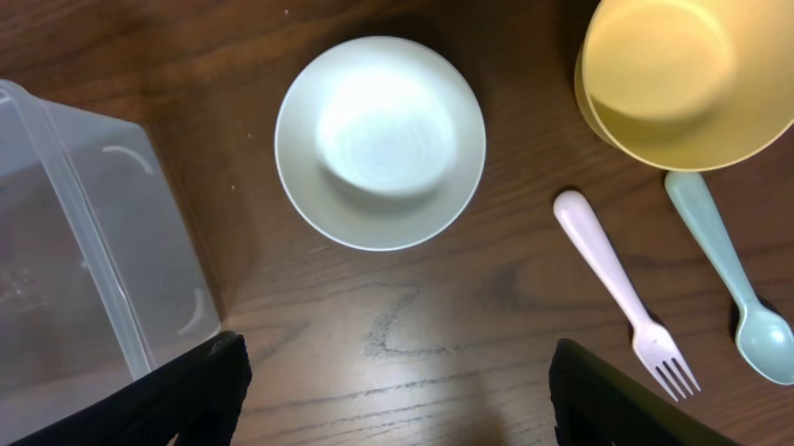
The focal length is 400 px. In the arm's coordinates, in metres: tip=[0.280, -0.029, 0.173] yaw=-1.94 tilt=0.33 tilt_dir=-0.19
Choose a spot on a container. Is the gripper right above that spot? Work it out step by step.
Container: pixel (108, 309)
Where the gripper would land: (411, 244)
Error right in the picture ≈ -0.146 m
Error up in the picture ≈ -0.020 m
Picture right, in the arm's axes = (cos(yaw), sin(yaw)) = (cos(-1.94), sin(-1.94)) = (-0.361, -0.933)
Picture up, in the arm's axes = (-sin(yaw), cos(yaw)) = (0.933, -0.361)
Move = error right × picture right + error up × picture up = -0.146 × (-0.361, -0.933) + (-0.020) × (0.933, -0.361) = (0.034, 0.143) m
Goal = tip + move = (0.280, -0.029) + (0.034, 0.143) = (0.314, 0.114) m
Length of the move = √(0.034² + 0.143²) = 0.147 m
Lined up (within 0.02 m)? 0.147 ≥ 0.02, so no
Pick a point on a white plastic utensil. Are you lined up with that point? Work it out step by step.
White plastic utensil: pixel (658, 352)
Where the gripper would land: (411, 244)
Error right in the picture ≈ 0.172 m
Error up in the picture ≈ -0.072 m
Picture right, in the arm's axes = (cos(yaw), sin(yaw)) = (cos(-1.94), sin(-1.94)) = (-0.361, -0.933)
Picture up, in the arm's axes = (-sin(yaw), cos(yaw)) = (0.933, -0.361)
Move = error right × picture right + error up × picture up = 0.172 × (-0.361, -0.933) + (-0.072) × (0.933, -0.361) = (-0.129, -0.134) m
Goal = tip + move = (0.280, -0.029) + (-0.129, -0.134) = (0.151, -0.163) m
Length of the move = √((-0.129)² + (-0.134)²) = 0.186 m
Lined up (within 0.02 m)? 0.186 ≥ 0.02, so no
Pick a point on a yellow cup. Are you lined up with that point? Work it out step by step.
Yellow cup: pixel (685, 78)
Where the gripper would land: (411, 244)
Error right in the picture ≈ 0.172 m
Error up in the picture ≈ 0.109 m
Picture right, in the arm's axes = (cos(yaw), sin(yaw)) = (cos(-1.94), sin(-1.94)) = (-0.361, -0.933)
Picture up, in the arm's axes = (-sin(yaw), cos(yaw)) = (0.933, -0.361)
Move = error right × picture right + error up × picture up = 0.172 × (-0.361, -0.933) + 0.109 × (0.933, -0.361) = (0.040, -0.200) m
Goal = tip + move = (0.280, -0.029) + (0.040, -0.200) = (0.320, -0.229) m
Length of the move = √(0.040² + (-0.200)²) = 0.204 m
Lined up (within 0.02 m)? 0.204 ≥ 0.02, so no
